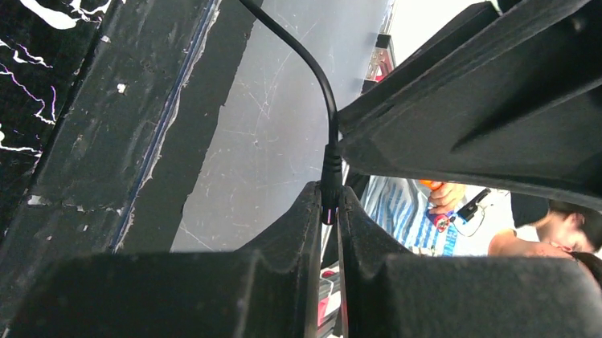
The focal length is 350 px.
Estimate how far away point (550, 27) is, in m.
0.09
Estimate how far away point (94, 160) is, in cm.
20.9
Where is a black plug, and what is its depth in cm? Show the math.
Location: (332, 165)
Edge pixels: (331, 144), (331, 224)
Size in pixels = 224 - 144 = 80 px
Physical size ≈ 3.0 cm
Depth = focal length × physical size / size in pixels = 350 × 3.0 / 80 = 13.1 cm
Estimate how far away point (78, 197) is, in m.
0.20
